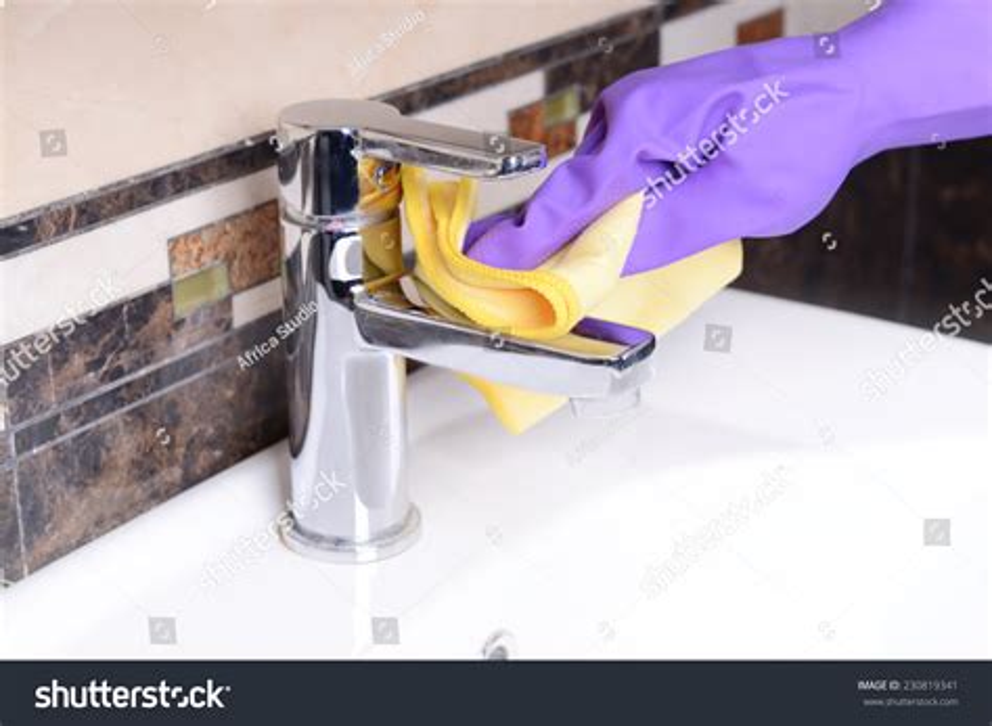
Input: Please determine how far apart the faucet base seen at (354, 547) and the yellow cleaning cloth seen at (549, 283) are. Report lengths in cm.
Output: roughly 14.4 cm
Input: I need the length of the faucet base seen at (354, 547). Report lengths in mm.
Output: That's around 51 mm.
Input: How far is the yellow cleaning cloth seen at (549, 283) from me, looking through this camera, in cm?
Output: It's about 88.4 cm away.
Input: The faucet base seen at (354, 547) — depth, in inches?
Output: The faucet base seen at (354, 547) sits about 37.7 in away.
